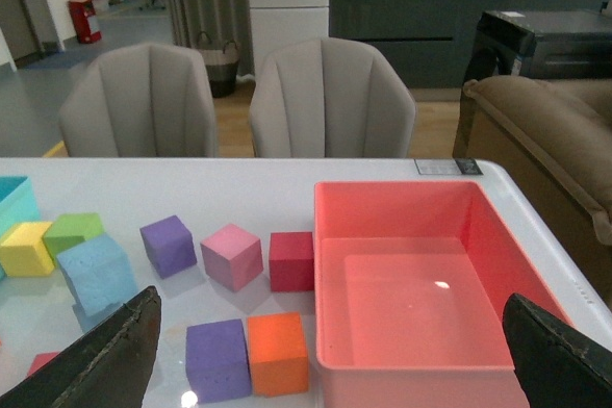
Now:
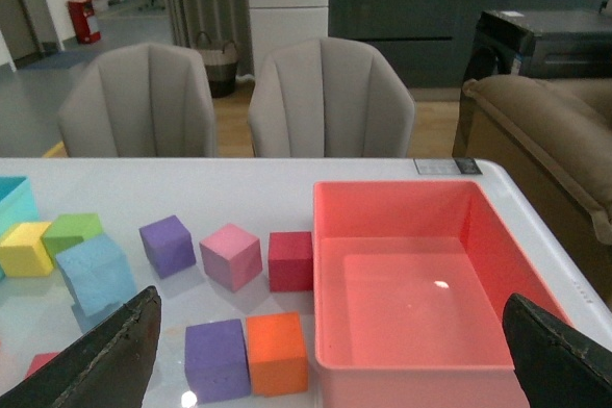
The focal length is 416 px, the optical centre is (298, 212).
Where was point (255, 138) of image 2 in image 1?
[256, 139]
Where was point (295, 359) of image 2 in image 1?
[295, 359]
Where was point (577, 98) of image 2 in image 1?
[577, 99]
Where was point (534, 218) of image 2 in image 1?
[535, 218]
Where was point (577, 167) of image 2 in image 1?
[577, 167]
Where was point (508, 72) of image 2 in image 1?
[509, 72]
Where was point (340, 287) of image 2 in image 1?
[341, 288]
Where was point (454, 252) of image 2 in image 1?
[455, 252]
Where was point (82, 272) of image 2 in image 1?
[83, 271]
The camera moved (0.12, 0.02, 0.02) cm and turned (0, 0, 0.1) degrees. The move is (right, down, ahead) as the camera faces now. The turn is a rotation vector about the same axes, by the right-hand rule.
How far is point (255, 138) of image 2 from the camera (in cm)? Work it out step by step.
In image 1: (256, 139)
Lens distortion: small
Without the rotation = (256, 139) rotated by (0, 0, -0.1) degrees = (256, 139)
Shift in x = 256 - 255 = 1 px, too small to triangulate
Depth by eye: about 109.2 cm
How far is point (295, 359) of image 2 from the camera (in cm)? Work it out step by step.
In image 1: (295, 359)
Lens distortion: small
Without the rotation = (295, 359) rotated by (0, 0, -0.1) degrees = (295, 359)
Shift in x = 295 - 295 = 0 px, too small to triangulate
Depth by eye: about 41.7 cm
